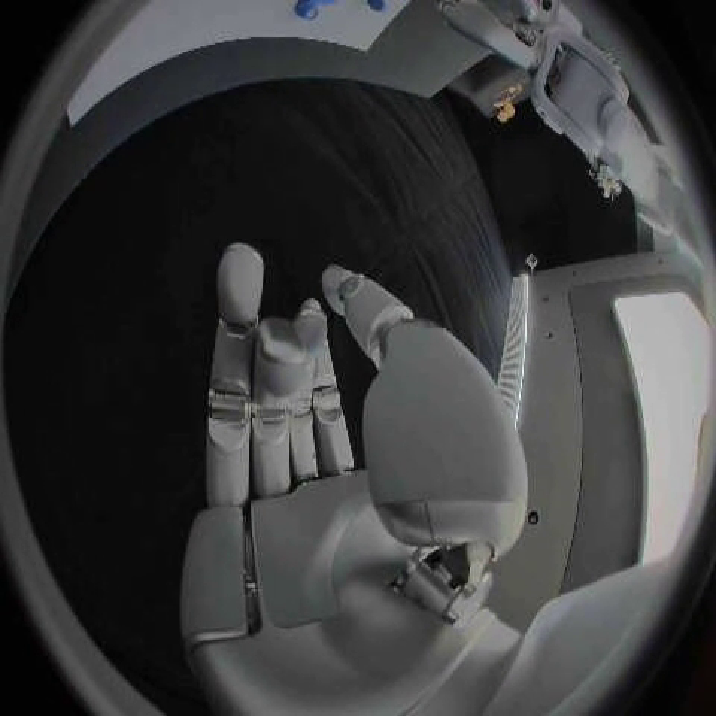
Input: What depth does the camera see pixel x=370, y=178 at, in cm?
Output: 76.0
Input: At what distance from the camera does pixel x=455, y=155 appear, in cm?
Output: 129.3
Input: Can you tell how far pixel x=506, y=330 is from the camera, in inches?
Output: 76.6
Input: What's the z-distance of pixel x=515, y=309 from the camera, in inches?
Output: 77.7
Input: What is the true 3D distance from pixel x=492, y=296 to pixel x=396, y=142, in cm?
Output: 145.5
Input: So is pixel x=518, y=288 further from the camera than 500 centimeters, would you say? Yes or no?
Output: No.
